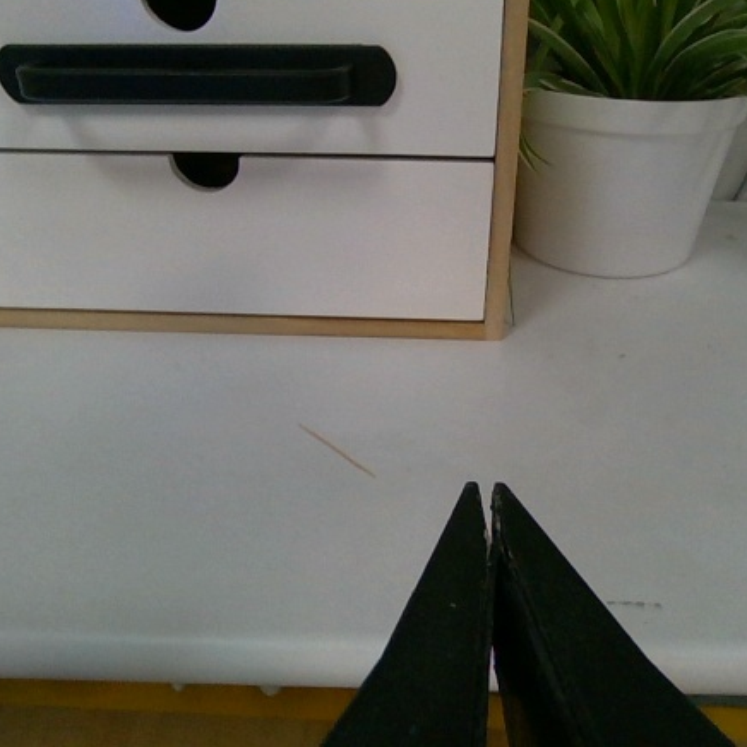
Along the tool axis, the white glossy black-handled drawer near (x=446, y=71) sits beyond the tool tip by 0.286 meters.
